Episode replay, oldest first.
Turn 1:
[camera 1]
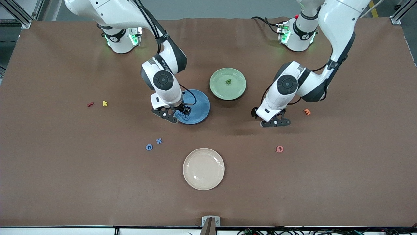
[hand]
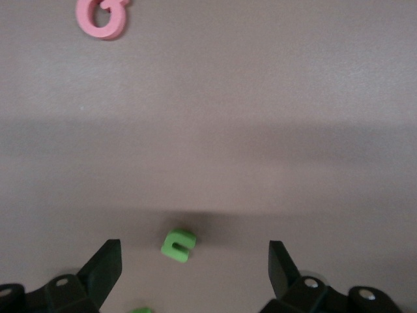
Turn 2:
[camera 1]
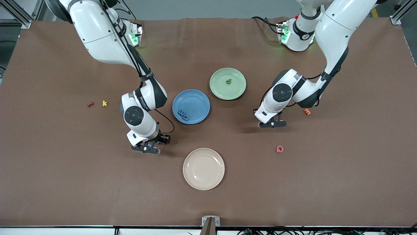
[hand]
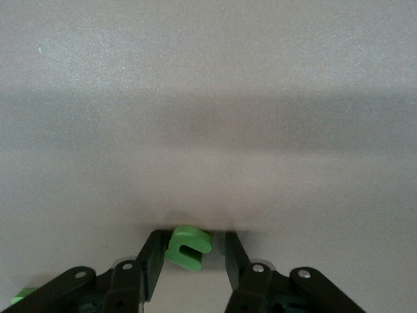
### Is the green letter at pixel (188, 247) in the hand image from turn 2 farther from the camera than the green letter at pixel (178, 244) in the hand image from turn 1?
No

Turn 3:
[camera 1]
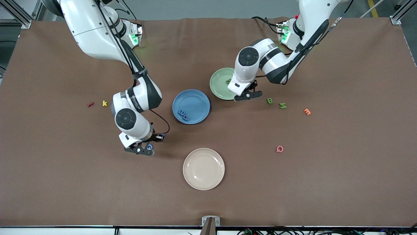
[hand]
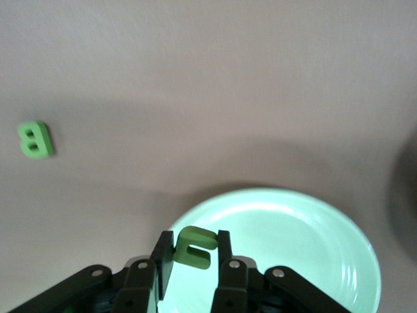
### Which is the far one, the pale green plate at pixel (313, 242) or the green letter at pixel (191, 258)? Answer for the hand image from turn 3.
The pale green plate

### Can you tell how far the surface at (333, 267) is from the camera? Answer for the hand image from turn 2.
15.4 centimetres

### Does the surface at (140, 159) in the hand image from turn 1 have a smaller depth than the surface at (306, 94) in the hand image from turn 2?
No

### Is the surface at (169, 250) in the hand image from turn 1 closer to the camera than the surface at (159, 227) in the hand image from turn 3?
Yes

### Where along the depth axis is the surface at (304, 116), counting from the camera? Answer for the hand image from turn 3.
20.4 centimetres

